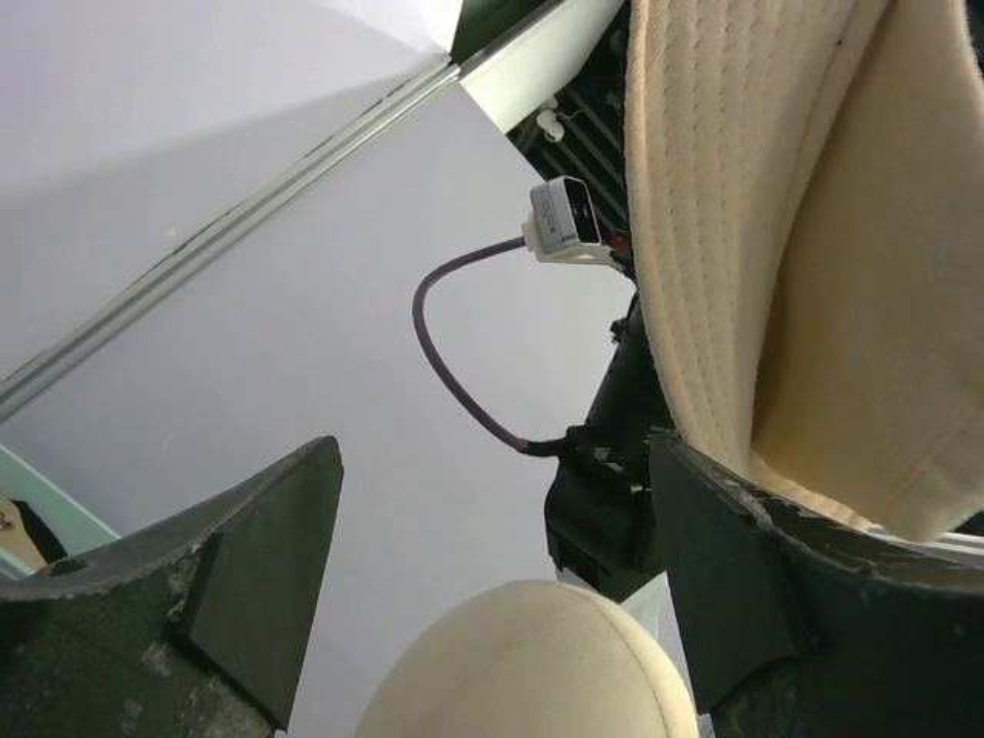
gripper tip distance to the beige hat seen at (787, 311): 5.3 in
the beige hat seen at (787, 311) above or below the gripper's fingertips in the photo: above
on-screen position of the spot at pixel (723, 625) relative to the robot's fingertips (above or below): below
